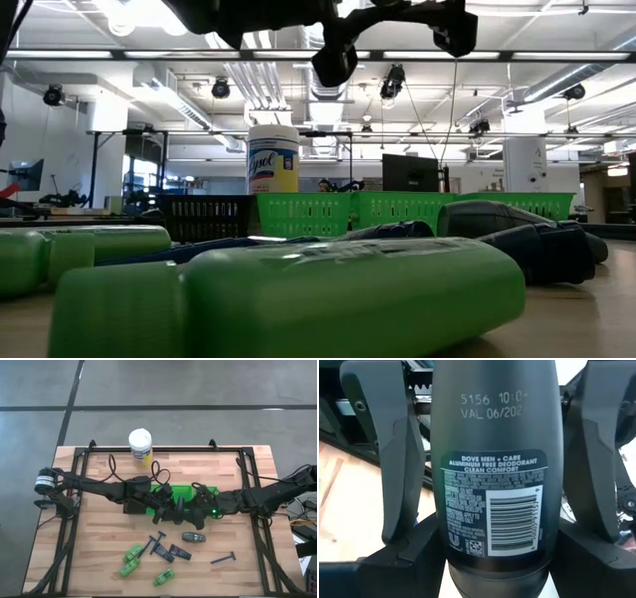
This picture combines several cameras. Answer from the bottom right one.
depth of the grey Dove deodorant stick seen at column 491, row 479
about 2.4 in

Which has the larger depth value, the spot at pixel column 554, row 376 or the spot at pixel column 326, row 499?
the spot at pixel column 326, row 499

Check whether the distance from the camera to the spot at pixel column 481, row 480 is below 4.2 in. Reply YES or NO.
YES

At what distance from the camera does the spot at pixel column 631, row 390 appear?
about 3.9 in

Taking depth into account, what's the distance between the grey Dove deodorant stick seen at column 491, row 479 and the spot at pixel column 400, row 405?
about 2.2 in

